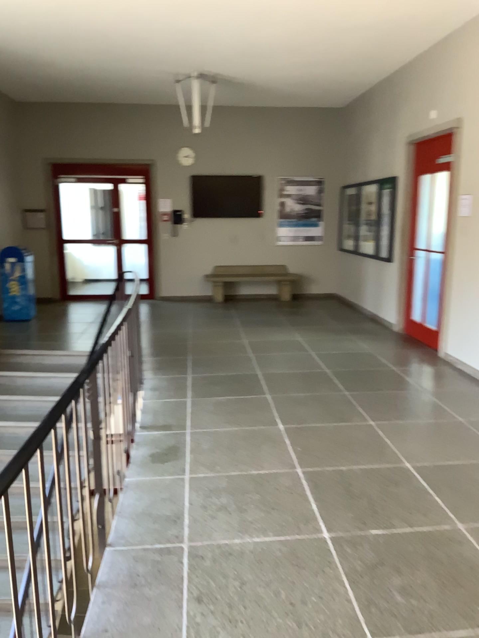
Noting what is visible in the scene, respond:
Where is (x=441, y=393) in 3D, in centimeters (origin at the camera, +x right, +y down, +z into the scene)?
(175, 70, 459)

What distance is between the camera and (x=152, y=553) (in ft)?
8.14

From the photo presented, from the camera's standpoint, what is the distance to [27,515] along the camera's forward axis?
1.68 m

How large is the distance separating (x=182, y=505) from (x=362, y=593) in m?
1.06

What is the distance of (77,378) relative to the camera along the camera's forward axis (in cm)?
223

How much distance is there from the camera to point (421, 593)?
2.21 meters

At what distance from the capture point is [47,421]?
1.83 metres

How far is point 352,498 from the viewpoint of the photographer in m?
2.94

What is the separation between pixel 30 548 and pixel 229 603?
0.90 metres

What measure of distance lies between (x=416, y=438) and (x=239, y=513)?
1.52m

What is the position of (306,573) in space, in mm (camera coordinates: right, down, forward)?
(299, 1143, 2336)

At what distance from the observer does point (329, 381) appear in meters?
4.88

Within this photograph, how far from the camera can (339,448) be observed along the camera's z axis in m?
3.54

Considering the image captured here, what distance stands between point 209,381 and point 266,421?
1014 mm

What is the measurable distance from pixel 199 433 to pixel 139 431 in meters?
0.43

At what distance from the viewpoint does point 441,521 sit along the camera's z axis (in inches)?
107

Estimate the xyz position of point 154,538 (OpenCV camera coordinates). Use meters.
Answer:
(-0.41, 1.10, 2.59)
